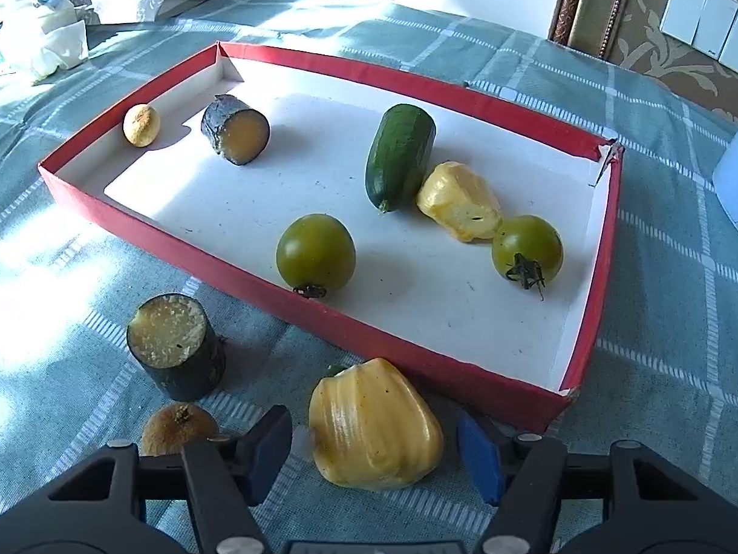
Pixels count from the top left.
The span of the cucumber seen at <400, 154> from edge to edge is 3 cm.
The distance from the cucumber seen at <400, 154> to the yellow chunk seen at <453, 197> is 4 cm.
